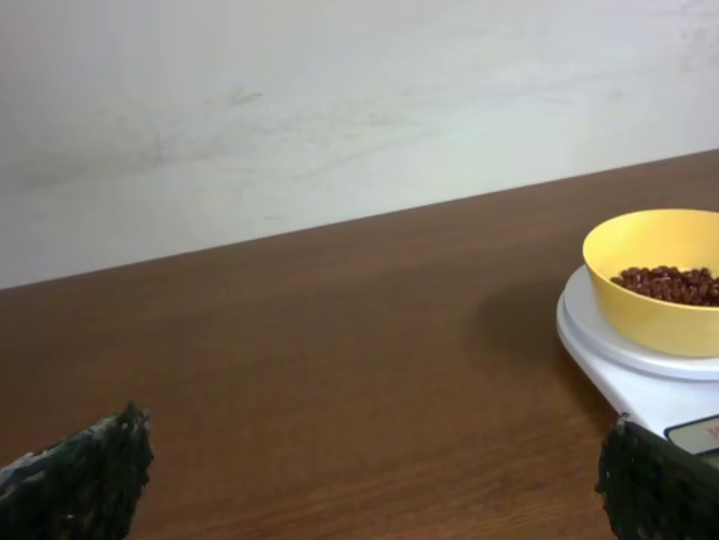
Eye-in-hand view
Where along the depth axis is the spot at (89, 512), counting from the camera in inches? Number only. 3.1
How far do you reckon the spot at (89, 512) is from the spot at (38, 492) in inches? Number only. 0.6
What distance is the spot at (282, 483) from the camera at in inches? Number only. 11.8
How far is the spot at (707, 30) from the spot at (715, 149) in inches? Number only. 6.3
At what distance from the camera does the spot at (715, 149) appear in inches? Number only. 25.2
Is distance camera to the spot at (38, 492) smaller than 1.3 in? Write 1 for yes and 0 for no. 0
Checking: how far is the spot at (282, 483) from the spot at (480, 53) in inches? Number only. 19.5
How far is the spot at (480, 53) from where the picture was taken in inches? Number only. 21.8
